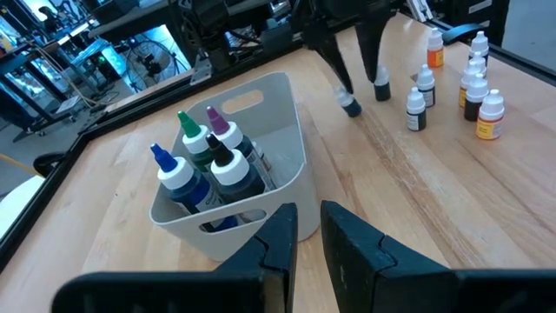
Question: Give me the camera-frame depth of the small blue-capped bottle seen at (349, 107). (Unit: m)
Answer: Close to 0.346 m.

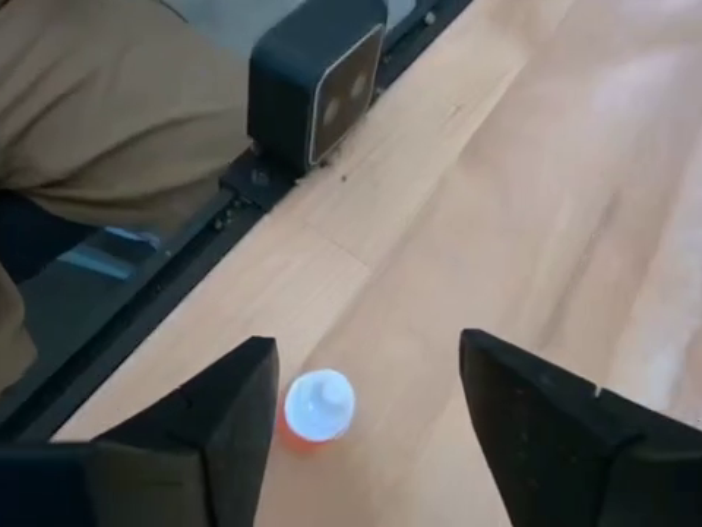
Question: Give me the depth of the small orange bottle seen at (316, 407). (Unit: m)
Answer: Close to 0.115 m.

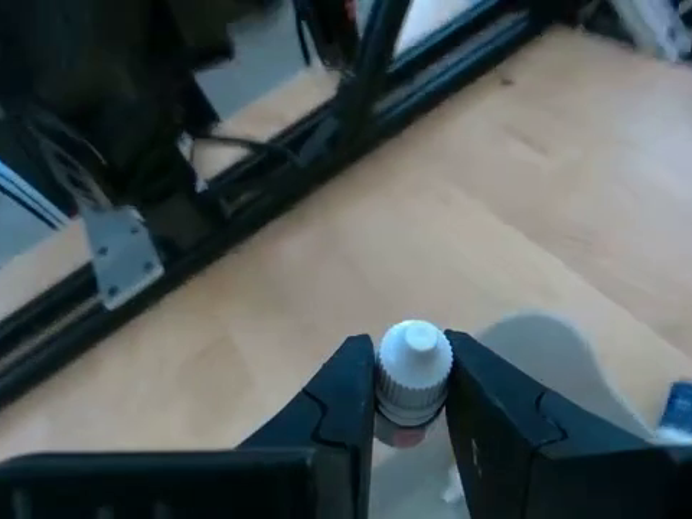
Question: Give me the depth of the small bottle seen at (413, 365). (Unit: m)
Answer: Close to 0.084 m.

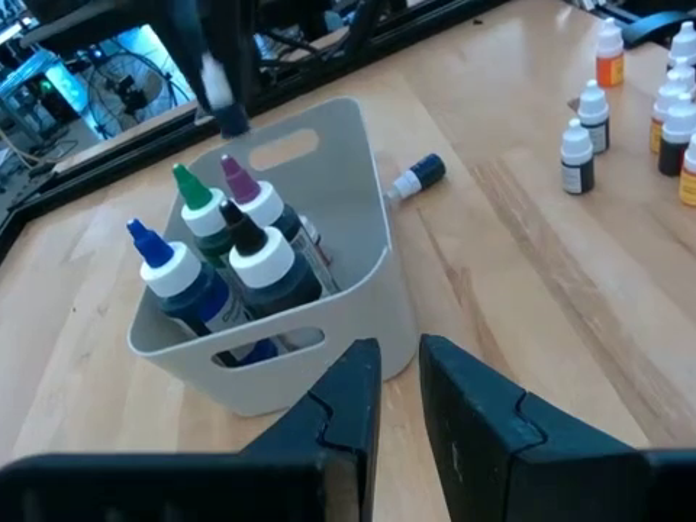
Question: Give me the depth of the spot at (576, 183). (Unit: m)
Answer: Close to 0.292 m.

